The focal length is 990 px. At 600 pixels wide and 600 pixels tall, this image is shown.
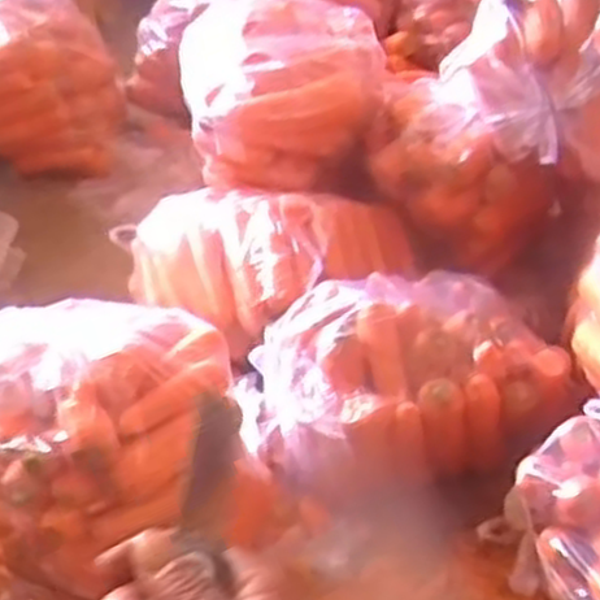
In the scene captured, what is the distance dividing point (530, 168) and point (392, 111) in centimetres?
21.5

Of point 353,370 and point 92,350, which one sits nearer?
point 92,350

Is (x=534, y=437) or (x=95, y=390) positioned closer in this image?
(x=95, y=390)

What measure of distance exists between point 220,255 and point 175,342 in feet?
0.768

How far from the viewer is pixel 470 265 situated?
135.7 cm

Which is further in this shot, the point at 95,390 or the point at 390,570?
the point at 390,570

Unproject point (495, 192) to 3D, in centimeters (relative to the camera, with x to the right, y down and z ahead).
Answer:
(26.0, -14.2, 131.7)

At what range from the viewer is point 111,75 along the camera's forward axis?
5.500ft

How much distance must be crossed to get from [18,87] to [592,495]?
110.4cm

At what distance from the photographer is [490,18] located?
4.007ft

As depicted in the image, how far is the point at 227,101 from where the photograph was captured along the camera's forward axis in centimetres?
121.2

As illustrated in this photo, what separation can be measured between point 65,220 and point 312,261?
59.1cm

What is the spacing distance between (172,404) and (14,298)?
0.599 m

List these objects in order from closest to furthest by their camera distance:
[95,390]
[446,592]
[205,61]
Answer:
[95,390]
[446,592]
[205,61]

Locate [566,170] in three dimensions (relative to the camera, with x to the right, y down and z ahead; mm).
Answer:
(333, -161, 1228)

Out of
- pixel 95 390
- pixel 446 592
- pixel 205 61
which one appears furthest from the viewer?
pixel 205 61

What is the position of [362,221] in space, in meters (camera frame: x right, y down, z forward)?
(0.080, -0.098, 1.261)

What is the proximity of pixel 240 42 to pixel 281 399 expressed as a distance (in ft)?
1.512

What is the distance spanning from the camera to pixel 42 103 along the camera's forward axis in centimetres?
160.4

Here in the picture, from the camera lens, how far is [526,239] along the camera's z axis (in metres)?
1.371

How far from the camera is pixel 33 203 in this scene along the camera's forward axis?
1.639 metres

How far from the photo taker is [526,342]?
1.080m

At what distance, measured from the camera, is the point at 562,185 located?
1.249 m
